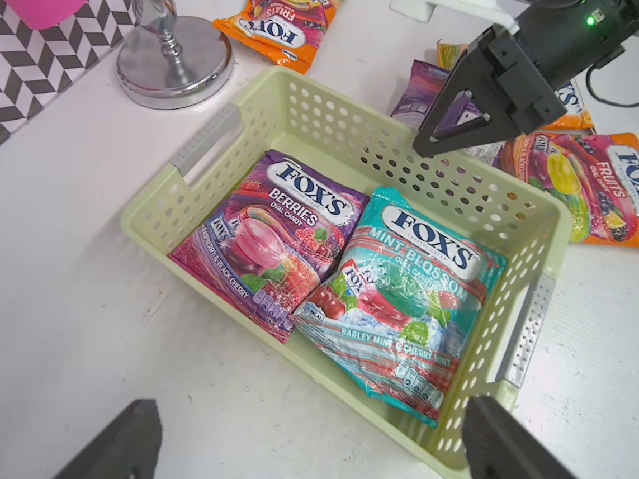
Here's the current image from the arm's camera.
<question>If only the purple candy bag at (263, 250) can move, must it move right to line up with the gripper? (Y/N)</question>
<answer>Y</answer>
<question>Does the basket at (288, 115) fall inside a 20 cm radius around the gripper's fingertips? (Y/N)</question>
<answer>N</answer>
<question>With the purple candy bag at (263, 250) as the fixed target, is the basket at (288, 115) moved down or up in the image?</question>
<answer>Down</answer>
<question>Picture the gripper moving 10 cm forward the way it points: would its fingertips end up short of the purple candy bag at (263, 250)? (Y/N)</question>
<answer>Y</answer>
